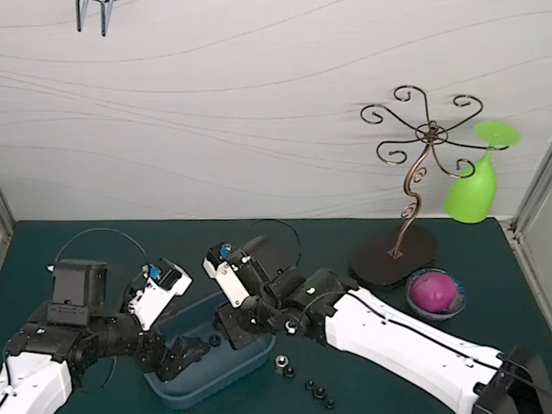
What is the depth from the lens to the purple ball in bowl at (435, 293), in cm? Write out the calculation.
Physical span ~ 11.8 cm
Edges: (413, 271), (457, 315)
Span in pixels = sqrt((457 - 413)**2 + (315 - 271)**2) = 62 px
Focal length ~ 540 px
Distance = focal length * physical span / span in pixels = 540 * 11.8 / 62 = 102.8 cm
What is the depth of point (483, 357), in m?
0.52
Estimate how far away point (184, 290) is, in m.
0.73
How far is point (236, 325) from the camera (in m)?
0.77
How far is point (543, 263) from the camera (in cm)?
120.8
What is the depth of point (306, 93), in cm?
99.8
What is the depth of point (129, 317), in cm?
72.5
